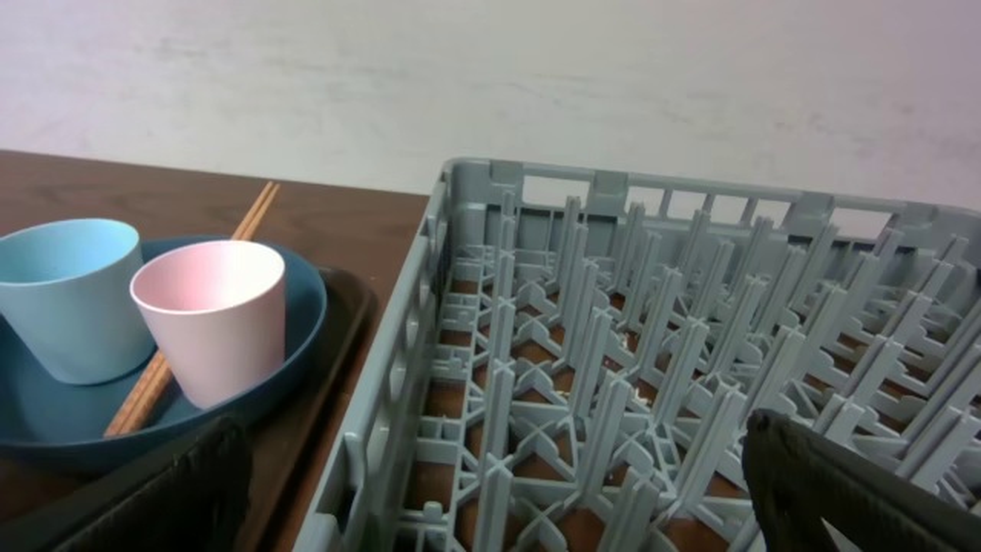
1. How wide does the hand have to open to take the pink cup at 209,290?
approximately 72 mm
